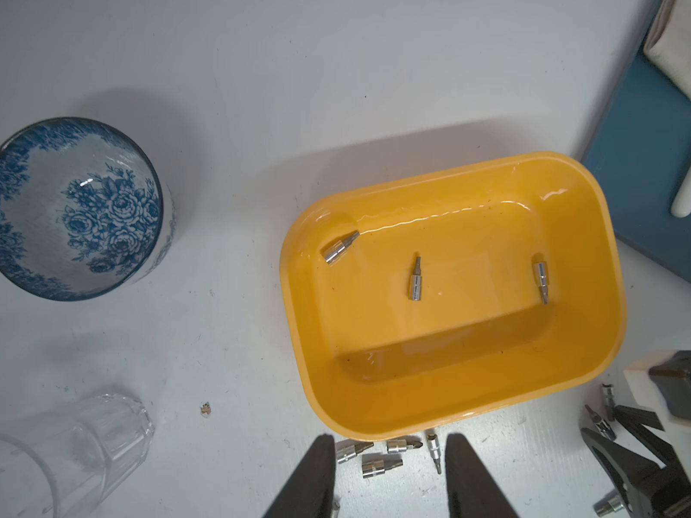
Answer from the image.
the shallow yellow plastic storage box at [475, 251] lateral side: Right.
the shallow yellow plastic storage box at [475, 251] distance along gripper axis: 7.5 inches.
